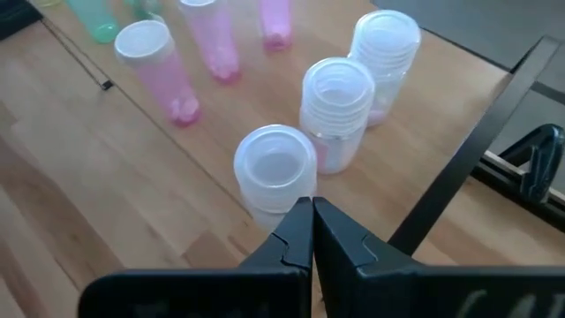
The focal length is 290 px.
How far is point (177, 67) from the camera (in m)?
0.151
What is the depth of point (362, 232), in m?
0.075
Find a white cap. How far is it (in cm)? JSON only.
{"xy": [144, 44], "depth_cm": 13.7}
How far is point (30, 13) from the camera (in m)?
0.456
